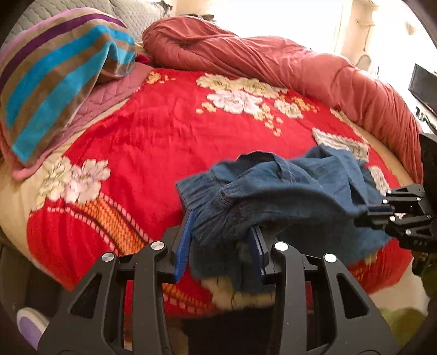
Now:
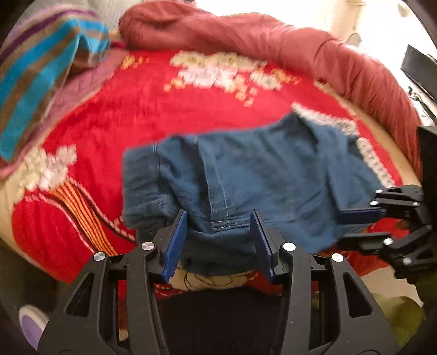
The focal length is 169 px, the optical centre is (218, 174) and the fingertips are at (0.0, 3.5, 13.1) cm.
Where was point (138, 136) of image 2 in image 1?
[176, 159]
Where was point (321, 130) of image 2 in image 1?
[336, 154]
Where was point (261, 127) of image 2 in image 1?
[292, 158]
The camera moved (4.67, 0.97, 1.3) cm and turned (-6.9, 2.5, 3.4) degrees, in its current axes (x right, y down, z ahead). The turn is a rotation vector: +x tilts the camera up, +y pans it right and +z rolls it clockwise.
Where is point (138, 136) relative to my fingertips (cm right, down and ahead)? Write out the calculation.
Same point in image 1: (176, 159)
Lens distortion: too large to triangulate
Estimated depth ≈ 23.8 cm
Right of the camera ≈ -12.4 cm
Down from the camera ≈ -6.0 cm
Offset = (right, down, depth) - fingertips = (-12.4, -6.0, 23.8) - (0.0, 3.5, 13.1) = (-12.4, -9.5, 10.7) cm
Is that point where the fingertips would close? no
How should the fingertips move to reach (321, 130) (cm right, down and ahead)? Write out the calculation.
Same point in image 1: (336, 154)
Lens distortion: too large to triangulate
Estimated depth ≈ 26.6 cm
Right of the camera ≈ 19.3 cm
Down from the camera ≈ -8.4 cm
Offset = (right, down, depth) - fingertips = (19.3, -8.4, 26.6) - (0.0, 3.5, 13.1) = (19.3, -11.9, 13.5) cm
Is that point where the fingertips would close? no
